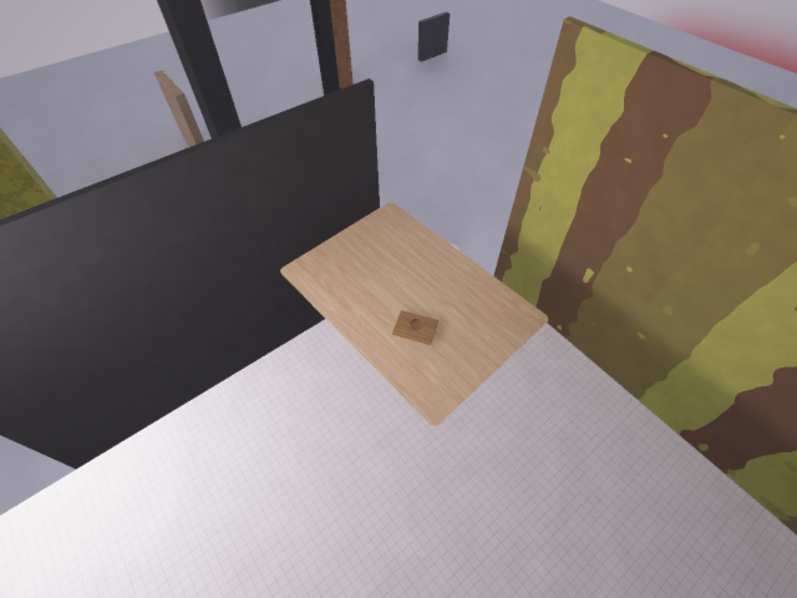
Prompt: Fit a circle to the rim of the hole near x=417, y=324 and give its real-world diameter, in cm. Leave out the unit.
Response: 3.2

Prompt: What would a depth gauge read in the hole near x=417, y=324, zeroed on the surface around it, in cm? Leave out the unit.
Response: 0.9

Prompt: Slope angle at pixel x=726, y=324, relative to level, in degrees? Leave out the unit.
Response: 90

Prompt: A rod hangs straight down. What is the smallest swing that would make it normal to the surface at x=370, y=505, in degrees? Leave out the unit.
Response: 0

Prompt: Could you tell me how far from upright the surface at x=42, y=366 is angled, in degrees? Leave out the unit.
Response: 0

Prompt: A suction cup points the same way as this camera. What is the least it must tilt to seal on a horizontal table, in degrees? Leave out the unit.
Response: 36

